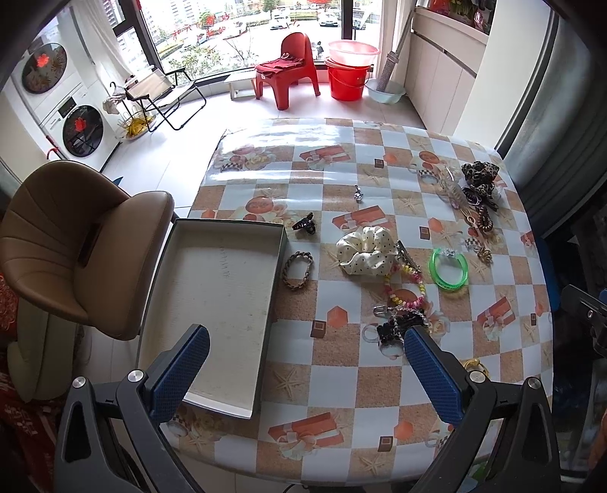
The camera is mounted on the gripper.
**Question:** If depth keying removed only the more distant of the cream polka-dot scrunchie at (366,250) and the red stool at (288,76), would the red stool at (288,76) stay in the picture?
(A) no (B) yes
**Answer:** A

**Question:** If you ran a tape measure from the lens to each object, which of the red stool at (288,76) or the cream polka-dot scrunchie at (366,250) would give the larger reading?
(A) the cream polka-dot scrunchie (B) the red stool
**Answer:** B

